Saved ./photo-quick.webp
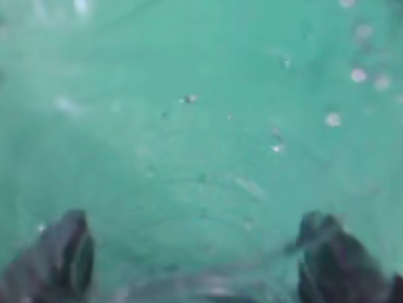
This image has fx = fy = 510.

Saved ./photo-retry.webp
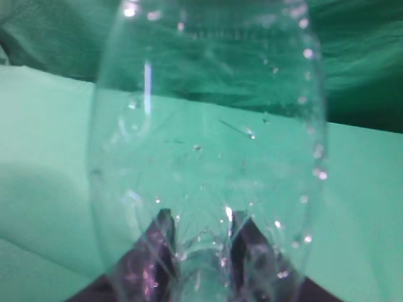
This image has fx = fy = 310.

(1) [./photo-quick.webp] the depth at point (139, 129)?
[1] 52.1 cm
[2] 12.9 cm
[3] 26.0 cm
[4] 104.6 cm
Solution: [3]
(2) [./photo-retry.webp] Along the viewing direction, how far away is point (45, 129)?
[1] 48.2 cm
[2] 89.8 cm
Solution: [1]
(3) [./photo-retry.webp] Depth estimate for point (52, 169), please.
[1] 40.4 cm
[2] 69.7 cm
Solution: [1]
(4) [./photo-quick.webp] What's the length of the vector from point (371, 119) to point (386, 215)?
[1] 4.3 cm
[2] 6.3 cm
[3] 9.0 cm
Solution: [2]
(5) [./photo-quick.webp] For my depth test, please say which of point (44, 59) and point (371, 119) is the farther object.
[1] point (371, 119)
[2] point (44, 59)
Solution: [2]
